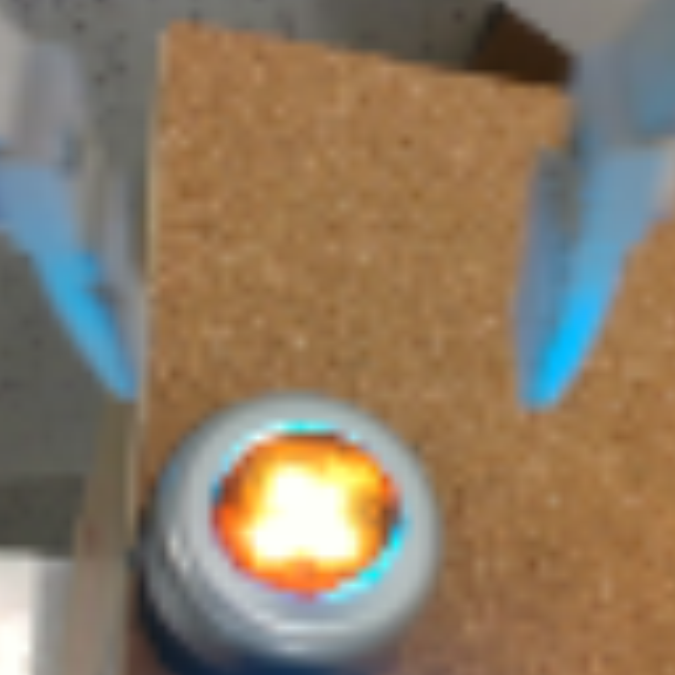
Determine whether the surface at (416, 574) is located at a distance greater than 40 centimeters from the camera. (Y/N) N
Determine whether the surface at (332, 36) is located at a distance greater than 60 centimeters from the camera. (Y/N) Y
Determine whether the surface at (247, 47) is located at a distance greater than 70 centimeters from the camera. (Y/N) N
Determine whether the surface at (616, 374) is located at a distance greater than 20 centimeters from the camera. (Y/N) Y
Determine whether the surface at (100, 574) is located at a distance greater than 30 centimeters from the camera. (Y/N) Y
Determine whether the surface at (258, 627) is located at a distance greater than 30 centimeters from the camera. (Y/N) N
